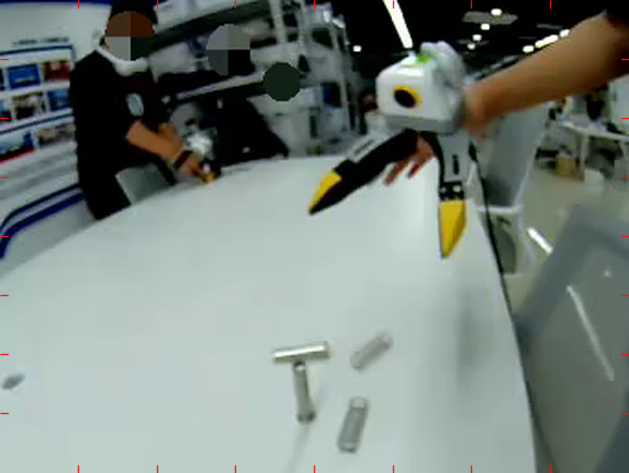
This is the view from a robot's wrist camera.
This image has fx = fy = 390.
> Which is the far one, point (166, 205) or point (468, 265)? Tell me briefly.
Point (166, 205), it's more distant.
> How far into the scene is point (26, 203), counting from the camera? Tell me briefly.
Around 192 cm.
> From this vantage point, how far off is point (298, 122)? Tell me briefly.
Roughly 253 cm from the viewpoint.
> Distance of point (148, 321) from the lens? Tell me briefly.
That's 50 cm.
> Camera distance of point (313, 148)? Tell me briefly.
273 cm from the camera.
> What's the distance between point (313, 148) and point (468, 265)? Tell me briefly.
It's about 227 cm.
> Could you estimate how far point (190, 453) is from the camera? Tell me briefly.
It's roughly 27 cm from the lens.
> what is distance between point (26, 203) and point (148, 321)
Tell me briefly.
Roughly 211 cm.
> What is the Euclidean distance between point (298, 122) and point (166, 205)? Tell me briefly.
Estimated: 148 cm.
